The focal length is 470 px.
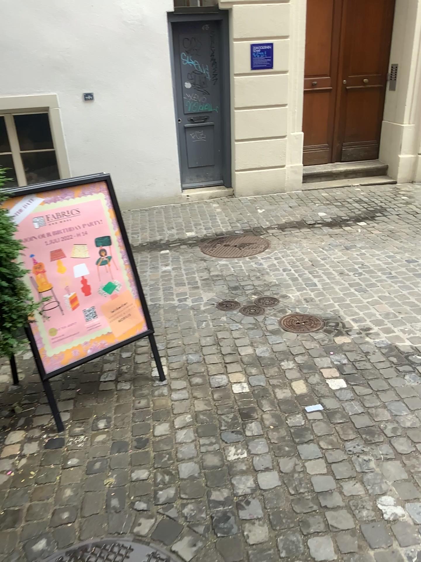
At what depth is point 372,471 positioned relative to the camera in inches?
74.6

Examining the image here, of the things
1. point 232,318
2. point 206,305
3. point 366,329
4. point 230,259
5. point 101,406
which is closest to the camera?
point 101,406

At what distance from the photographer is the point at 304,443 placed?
2070 mm

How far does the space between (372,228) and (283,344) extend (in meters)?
2.54

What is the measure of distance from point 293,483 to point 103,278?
4.31ft

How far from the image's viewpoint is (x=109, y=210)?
243 cm

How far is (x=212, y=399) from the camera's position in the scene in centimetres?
241

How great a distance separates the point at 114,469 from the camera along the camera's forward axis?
2.00 metres

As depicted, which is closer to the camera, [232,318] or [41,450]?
[41,450]

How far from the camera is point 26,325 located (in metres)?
2.03

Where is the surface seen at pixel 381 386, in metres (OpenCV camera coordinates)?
(0.88, 0.57, 2.40)

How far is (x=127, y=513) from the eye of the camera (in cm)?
179

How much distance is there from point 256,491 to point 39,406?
126 centimetres

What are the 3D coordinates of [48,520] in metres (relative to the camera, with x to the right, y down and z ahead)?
(-0.62, 0.94, 1.78)

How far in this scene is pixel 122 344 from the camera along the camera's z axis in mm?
2451

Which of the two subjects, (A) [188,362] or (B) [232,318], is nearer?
(A) [188,362]

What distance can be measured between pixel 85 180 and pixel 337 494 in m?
1.83

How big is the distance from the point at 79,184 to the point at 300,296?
187 centimetres

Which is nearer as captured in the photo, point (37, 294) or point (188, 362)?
point (37, 294)

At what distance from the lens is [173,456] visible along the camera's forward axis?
6.74 feet

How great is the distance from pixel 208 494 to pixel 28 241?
4.44 feet

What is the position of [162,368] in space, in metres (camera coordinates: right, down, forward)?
(-0.27, 0.54, 2.71)

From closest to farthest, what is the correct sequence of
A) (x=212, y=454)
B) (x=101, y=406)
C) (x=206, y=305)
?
(x=212, y=454) → (x=101, y=406) → (x=206, y=305)
